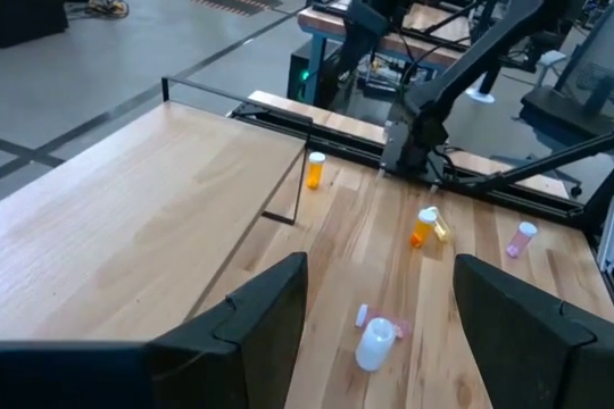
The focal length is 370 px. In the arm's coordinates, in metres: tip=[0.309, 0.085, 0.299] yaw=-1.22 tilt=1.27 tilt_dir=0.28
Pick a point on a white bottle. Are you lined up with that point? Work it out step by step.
White bottle: at (379, 335)
Going straight down, the gripper lands: below the picture
Gap right in the picture ~ 0.065 m
Gap up in the picture ~ 0.149 m
Picture right, in the arm's axes = (cos(yaw), sin(yaw)) = (cos(-1.22), sin(-1.22)) = (0.344, -0.939)
Picture up, in the arm's axes = (-sin(yaw), cos(yaw)) = (0.939, 0.344)
Move = gap right * picture right + gap up * picture up = 0.065 * (0.344, -0.939) + 0.149 * (0.939, 0.344) = (0.162, -0.010) m
Target = tip + move = (0.309, 0.085) + (0.162, -0.010) = (0.471, 0.075) m
Distance to move = sqrt(0.162**2 + (-0.010)**2) = 0.162 m
Lined up (within 0.02 m)? 0.162 >= 0.02, so no
